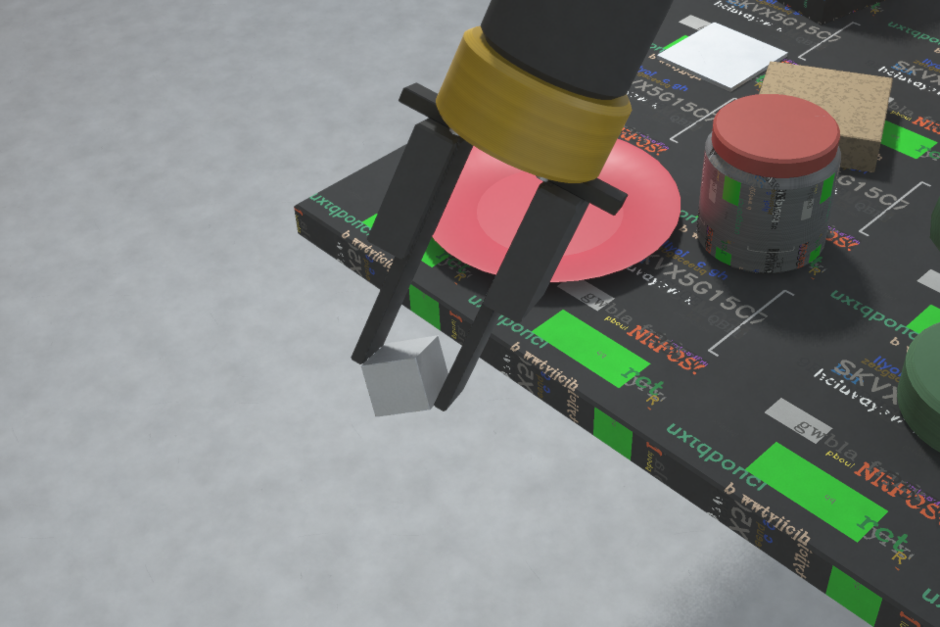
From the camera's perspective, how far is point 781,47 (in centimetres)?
109.5

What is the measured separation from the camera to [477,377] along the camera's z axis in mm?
1918

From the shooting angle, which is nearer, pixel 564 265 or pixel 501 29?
pixel 501 29

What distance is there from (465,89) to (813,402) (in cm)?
42.8

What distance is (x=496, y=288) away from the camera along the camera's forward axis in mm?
455

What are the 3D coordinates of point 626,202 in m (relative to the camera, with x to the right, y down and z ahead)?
(0.115, -0.082, 0.925)

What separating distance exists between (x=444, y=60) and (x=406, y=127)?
262 millimetres

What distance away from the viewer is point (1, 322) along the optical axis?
2051mm

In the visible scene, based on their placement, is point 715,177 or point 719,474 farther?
point 715,177

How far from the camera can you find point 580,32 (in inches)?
16.04

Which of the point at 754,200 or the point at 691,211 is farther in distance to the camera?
the point at 691,211

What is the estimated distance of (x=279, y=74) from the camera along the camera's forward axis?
8.564 ft

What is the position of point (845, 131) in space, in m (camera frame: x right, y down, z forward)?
(0.281, -0.136, 0.943)

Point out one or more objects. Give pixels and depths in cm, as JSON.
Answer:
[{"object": "block", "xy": [405, 375], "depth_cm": 48.2}]

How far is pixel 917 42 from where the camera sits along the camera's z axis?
3.589 ft

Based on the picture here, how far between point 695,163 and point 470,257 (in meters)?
0.214

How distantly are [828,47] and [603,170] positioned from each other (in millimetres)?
281

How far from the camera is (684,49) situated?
1.090m
